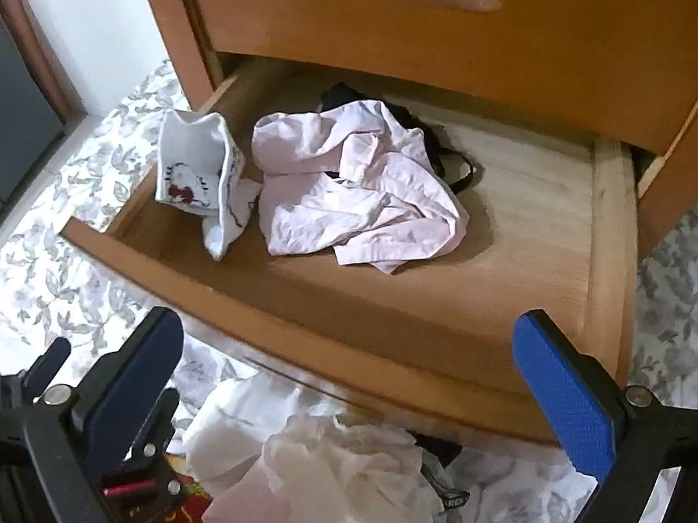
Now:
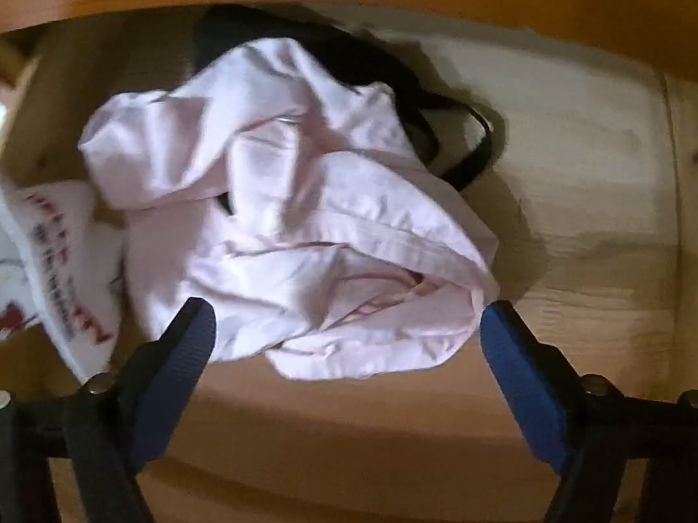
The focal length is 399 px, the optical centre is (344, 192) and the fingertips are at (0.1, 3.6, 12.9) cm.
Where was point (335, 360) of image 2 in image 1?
[375, 247]
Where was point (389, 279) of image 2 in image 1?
[409, 210]
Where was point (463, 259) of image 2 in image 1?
[447, 210]
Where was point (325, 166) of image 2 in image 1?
[387, 156]
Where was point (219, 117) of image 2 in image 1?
[341, 127]
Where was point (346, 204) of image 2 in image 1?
[394, 175]
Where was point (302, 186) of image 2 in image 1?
[376, 161]
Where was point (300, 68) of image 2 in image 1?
[382, 115]
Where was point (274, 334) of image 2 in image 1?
[348, 227]
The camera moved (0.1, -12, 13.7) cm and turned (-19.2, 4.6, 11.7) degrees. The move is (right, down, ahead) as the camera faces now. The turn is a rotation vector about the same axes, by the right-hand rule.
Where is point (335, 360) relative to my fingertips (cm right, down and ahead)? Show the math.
Match in image 1: (375, 247)
Lens distortion: small
Corrected for the turn = (375, 247) rotated by (19.2, -4.6, -11.7) degrees = (340, 109)
Parallax in y = 109 - 360 = -251 px
Pixels from centre = 109 - 192 = -83 px
Depth = (focal length × move down - pixels from centre × move ahead) / parallax = (399 × (-12) - (-83) × 13.7) / (-251) = (-4788 - (-1137.1)) / (-251) = -3650.9 / (-251) = 14.5 cm
Right of the camera ≈ -0.4 cm
Down from the camera ≈ 6.5 cm
Offset = (right, down, depth) - fingertips = (-0.4, 6.5, 14.5) - (0.1, 3.6, 12.9) = (-0.5, 2.9, 1.6) cm
Is that point where the fingertips would close? no
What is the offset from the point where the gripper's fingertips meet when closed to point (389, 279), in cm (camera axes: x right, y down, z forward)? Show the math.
Match in image 1: (409, 210)
Lens distortion: small
Corrected for the turn = (409, 210) rotated by (19.2, -4.6, -11.7) degrees = (367, 63)
Parallax in y = 63 - 279 = -216 px
Pixels from centre = 63 - 192 = -129 px
Depth = (focal length × move down - pixels from centre × move ahead) / parallax = (399 × (-12) - (-129) × 13.7) / (-216) = (-4788 - (-1767.3)) / (-216) = -3020.7 / (-216) = 14.0 cm
Right of the camera = (x - centre x) × depth / focal length = (389 - 344) × 14.0 / 399 = 1.6 cm
Down from the camera = (y - centre y) × depth / focal length = (279 - 192) × 14.0 / 399 = 3.1 cm
Offset = (right, down, depth) - fingertips = (1.6, 3.1, 14.0) - (0.1, 3.6, 12.9) = (1.5, -0.5, 1.1) cm
Is that point where the fingertips would close? maybe
